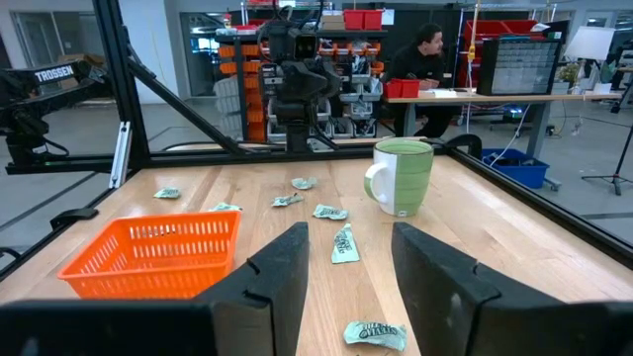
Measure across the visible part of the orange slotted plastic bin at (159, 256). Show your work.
Real size ≈ 15.4 cm
Opposite edges: (71, 261), (233, 253)
Size in the image = √((233 − 71)² + (261 − 253)²) = 162 px
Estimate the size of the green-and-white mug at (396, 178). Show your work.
Real size ≈ 11.6 cm
Opposite edges: (388, 212), (406, 139)
Size in the image = √((406 − 388)² + (212 − 139)²) = 75 px
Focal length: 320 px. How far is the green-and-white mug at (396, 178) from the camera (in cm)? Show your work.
Depth = focal length × real size ÷ size in the image = 320 × 11.6 ÷ 75 = 49.5 cm
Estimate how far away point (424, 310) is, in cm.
8.1
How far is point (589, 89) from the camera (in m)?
2.381
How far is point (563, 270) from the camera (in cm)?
36.7
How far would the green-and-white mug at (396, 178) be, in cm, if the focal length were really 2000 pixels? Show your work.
Depth = focal length × real size ÷ size in the image = 2000 × 11.6 ÷ 75 = 309.3 cm
